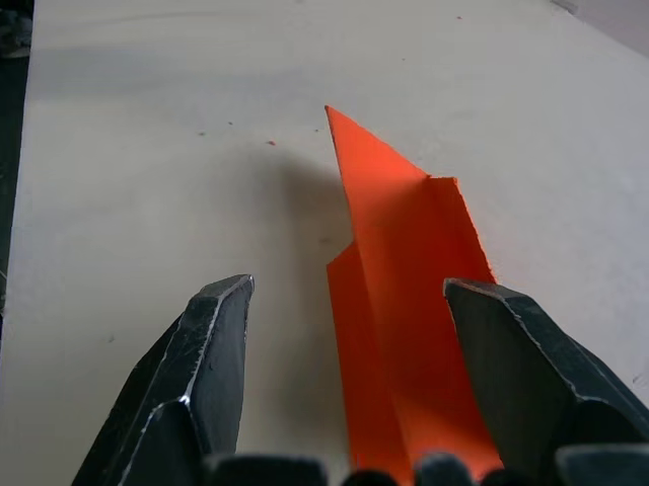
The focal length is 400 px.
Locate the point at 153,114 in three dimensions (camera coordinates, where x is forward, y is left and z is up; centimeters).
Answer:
(19.3, 8.3, 6.2)

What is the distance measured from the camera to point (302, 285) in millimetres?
151

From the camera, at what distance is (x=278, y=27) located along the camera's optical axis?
0.25 meters

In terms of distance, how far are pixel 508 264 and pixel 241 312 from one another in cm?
11.8

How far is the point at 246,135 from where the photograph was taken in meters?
0.20

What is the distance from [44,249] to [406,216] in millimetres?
133

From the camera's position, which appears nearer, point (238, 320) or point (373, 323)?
point (238, 320)

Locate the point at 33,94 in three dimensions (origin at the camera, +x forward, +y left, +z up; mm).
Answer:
(196, 145, 73)

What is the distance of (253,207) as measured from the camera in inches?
6.71

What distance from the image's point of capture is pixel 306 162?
0.621 ft

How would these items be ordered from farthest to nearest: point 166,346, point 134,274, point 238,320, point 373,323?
point 134,274, point 373,323, point 238,320, point 166,346

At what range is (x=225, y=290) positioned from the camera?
0.08m

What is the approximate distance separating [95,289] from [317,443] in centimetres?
9.1

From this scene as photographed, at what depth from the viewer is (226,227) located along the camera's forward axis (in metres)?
0.16

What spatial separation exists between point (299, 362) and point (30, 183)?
13.3 cm

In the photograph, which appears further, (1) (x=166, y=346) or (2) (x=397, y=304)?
(2) (x=397, y=304)

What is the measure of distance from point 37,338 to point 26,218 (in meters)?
0.05

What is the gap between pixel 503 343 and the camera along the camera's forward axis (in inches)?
2.91

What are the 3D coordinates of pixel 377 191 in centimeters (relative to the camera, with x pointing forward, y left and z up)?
(14.5, -1.9, 1.8)

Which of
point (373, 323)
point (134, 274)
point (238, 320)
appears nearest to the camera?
point (238, 320)

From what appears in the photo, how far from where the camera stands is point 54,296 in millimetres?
134

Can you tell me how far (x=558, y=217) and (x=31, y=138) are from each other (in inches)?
9.54

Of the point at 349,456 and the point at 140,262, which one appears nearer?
the point at 349,456
